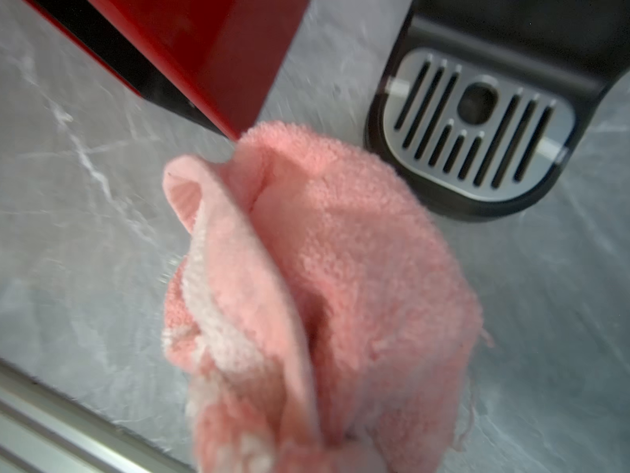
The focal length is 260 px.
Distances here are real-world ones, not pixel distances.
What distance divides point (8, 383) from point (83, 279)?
106 mm

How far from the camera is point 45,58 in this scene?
0.223 metres

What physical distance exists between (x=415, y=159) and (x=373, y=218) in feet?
0.399

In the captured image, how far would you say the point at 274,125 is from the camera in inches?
3.65

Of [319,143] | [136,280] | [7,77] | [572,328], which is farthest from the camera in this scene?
[7,77]

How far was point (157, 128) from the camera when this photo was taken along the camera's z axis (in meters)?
0.209

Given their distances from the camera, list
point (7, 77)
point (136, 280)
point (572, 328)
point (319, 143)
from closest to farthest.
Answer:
1. point (319, 143)
2. point (572, 328)
3. point (136, 280)
4. point (7, 77)

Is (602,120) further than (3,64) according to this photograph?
No

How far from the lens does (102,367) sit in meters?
0.201

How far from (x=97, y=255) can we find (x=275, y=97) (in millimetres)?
188

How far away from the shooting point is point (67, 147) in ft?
0.705

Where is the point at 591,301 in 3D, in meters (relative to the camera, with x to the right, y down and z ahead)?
(0.171, 0.038, 0.178)

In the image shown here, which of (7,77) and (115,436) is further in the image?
(7,77)

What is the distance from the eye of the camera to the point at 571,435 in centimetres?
17.5

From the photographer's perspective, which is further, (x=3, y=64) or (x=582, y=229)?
(x=3, y=64)

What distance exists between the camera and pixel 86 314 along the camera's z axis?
20.4 centimetres

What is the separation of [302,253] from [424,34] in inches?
7.38

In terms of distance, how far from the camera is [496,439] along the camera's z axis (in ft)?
0.582

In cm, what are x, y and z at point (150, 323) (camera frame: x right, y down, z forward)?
(-12.9, 6.3, 20.0)

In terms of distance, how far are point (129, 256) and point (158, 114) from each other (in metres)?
0.112

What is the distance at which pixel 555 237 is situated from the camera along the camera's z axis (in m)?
0.183

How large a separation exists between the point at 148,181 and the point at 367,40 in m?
0.200

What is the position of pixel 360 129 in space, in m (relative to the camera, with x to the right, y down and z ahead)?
(0.033, -0.074, 0.197)
